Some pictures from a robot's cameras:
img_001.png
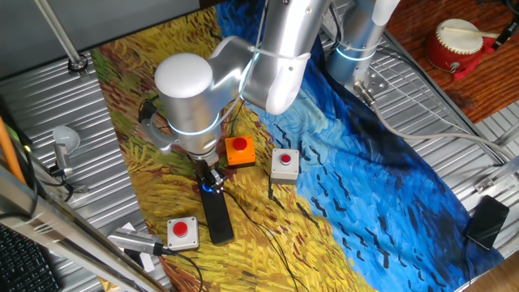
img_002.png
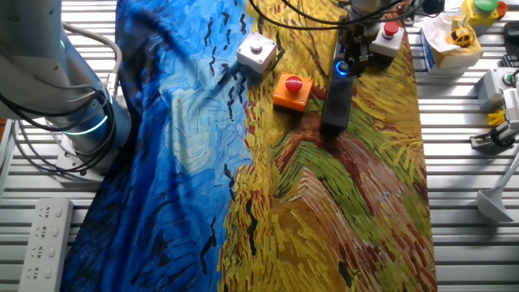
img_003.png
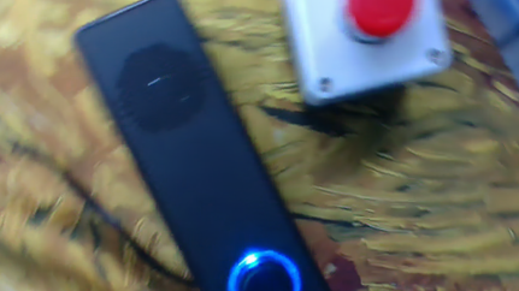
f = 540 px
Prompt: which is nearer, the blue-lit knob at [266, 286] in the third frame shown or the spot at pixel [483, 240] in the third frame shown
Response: the blue-lit knob at [266, 286] in the third frame shown

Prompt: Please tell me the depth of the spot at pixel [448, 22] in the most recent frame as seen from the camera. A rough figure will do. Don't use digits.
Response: thirty-three centimetres

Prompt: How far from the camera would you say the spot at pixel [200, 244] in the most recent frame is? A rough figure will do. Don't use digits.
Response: twenty-seven centimetres

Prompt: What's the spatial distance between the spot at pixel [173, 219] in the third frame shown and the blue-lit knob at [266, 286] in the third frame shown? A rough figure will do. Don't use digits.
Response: six centimetres

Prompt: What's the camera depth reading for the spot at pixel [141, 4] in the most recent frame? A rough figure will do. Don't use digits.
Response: twenty-eight centimetres

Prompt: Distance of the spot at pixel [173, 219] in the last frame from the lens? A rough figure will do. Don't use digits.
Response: twenty-seven centimetres

